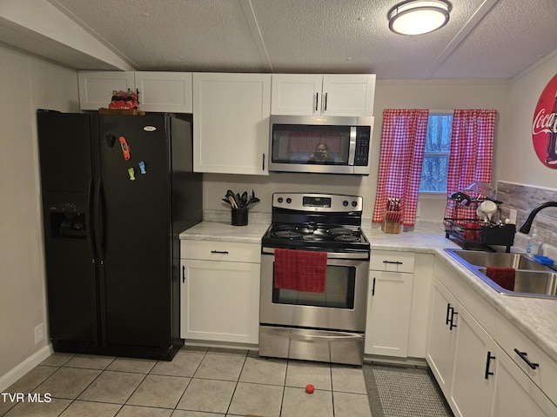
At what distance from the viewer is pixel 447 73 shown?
8.50 feet

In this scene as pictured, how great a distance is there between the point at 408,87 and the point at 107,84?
93.3 inches

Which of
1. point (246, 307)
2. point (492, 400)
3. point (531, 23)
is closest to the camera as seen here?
point (492, 400)

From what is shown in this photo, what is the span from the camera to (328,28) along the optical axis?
6.49 feet

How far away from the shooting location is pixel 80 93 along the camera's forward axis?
266 centimetres

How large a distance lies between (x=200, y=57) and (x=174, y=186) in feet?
3.14

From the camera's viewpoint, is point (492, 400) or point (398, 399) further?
point (398, 399)

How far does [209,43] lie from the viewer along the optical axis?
227 centimetres

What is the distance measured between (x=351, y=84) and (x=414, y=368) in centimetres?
213

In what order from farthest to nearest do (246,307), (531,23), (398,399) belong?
(246,307) > (398,399) > (531,23)

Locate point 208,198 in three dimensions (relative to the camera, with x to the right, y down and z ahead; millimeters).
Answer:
(-624, -89, 3062)

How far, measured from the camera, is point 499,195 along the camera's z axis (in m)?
2.71

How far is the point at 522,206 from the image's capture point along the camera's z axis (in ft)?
7.77

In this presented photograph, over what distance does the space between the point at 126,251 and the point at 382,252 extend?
178cm

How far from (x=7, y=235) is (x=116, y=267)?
25.8 inches

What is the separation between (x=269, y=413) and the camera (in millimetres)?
1994

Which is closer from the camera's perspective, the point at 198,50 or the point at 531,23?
the point at 531,23

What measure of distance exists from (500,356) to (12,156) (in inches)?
111

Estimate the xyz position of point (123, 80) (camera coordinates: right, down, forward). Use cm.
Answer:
(-119, -98, 264)

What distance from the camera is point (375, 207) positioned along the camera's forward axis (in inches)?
114

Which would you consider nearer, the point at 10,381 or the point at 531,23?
the point at 531,23

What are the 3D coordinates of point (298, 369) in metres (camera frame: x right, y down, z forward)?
(0.14, 1.14, 2.43)

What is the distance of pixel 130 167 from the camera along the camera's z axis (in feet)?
7.57
